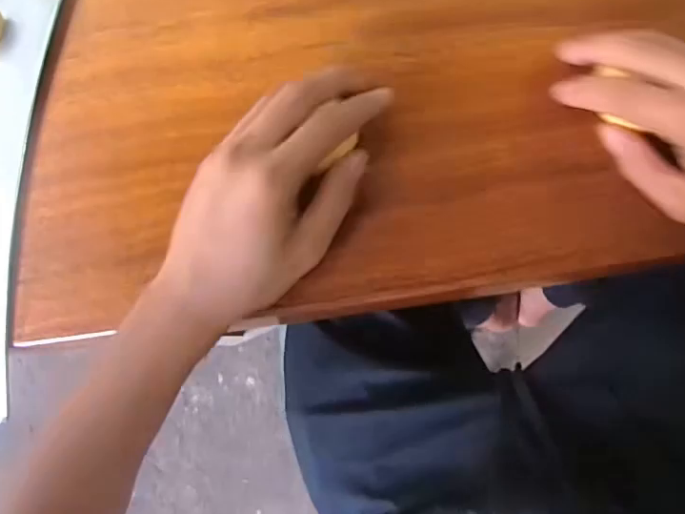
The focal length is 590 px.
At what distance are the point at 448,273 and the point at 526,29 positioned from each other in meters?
0.150

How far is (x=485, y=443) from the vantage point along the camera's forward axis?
1.461ft

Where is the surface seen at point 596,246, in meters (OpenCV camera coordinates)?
(0.135, -0.005, 0.291)

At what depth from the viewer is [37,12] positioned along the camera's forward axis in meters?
0.425

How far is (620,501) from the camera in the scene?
40.2 cm

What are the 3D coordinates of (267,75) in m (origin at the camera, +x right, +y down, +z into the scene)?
(-0.051, -0.112, 0.357)

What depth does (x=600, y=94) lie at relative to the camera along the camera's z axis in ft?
0.888

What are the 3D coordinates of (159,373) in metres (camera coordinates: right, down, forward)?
(-0.104, 0.062, 0.311)

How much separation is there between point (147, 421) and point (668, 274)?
427mm

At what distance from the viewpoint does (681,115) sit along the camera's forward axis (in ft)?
0.776

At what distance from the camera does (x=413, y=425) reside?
471 mm

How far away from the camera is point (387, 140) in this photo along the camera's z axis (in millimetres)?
330

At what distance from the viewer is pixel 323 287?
0.334 meters

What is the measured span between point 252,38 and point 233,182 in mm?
125

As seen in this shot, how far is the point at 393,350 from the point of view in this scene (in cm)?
49.6
